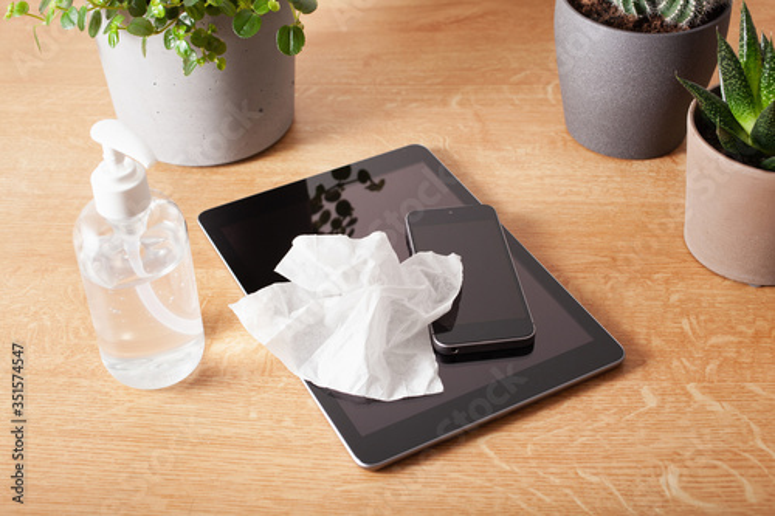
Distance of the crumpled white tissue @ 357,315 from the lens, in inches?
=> 29.7 inches.
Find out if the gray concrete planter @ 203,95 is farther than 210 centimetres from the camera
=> Nope.
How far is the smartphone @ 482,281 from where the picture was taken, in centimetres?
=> 79.1 centimetres.
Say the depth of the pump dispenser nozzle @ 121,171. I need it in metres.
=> 0.680 metres.
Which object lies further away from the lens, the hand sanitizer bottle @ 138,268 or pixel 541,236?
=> Pixel 541,236.
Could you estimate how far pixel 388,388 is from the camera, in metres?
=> 0.736 metres.
